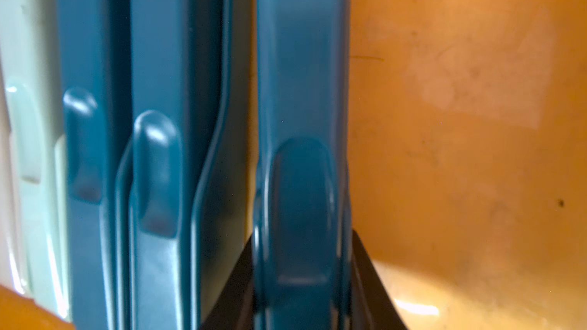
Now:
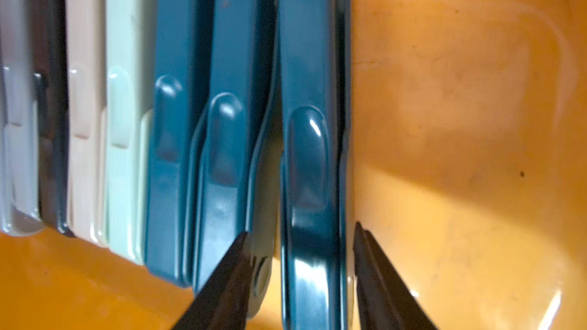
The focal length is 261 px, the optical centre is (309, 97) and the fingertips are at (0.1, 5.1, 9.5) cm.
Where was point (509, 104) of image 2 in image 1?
[545, 109]
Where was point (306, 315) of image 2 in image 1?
out of view
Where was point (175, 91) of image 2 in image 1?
[89, 108]
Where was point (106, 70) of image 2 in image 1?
[4, 82]
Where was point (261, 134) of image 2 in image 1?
[208, 163]
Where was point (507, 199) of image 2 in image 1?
[538, 235]
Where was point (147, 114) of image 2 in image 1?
[61, 139]
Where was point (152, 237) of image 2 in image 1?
[80, 294]
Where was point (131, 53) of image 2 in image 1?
[28, 57]
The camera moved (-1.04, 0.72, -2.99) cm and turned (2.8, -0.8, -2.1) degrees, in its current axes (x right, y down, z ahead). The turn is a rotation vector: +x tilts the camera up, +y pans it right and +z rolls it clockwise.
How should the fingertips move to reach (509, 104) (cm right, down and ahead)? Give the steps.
Match in image 1: (545, 109)
Lens distortion: small
Without the rotation = (545, 109) rotated by (-2.8, 0.8, 2.1) degrees = (552, 131)
Disparity in x = 552 - 509 = 43 px
Pixels from centre = 552 - 309 = 243 px
Depth = (focal length · move right - pixels from centre · move ahead) / disparity = (261 · (-1.04) - 243 · (-2.99)) / 43 = (-271.44 - (-726.57)) / 43 = 455.13 / 43 = 10.6 cm
Right of the camera = (x - centre x) · depth / focal length = (509 - 309) · 10.6 / 261 = 8.1 cm
Down from the camera = (y - centre y) · depth / focal length = (104 - 97) · 10.6 / 261 = 0.3 cm
From the fingertips = (right, down, depth) - fingertips = (8.1, 0.3, 10.6) - (0.1, 5.1, 9.5) = (8.0, -4.8, 1.1) cm
Between the fingers? no
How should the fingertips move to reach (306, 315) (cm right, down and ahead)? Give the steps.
Match in image 1: out of view, so can't triangulate
Depth by eye ≈ 8.8 cm
Right of the camera ≈ -0.1 cm
Down from the camera ≈ 6.8 cm
From the fingertips = (right, down, depth) - fingertips = (-0.1, 6.8, 8.8) - (0.1, 5.1, 9.5) = (-0.2, 1.7, -0.7) cm
Between the fingers? maybe
